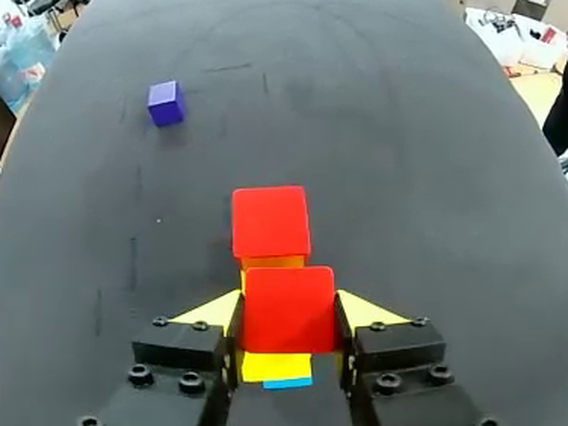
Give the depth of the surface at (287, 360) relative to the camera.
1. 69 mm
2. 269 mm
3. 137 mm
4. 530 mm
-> 3. 137 mm
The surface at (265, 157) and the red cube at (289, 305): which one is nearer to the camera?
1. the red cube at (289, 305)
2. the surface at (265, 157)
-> 1. the red cube at (289, 305)
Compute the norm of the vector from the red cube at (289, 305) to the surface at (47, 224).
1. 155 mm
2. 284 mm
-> 2. 284 mm
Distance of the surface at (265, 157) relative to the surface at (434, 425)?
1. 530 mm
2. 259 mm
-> 2. 259 mm
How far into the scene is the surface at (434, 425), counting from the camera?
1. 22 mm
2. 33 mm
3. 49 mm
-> 3. 49 mm
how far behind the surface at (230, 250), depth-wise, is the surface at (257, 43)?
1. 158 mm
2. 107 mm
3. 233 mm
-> 2. 107 mm
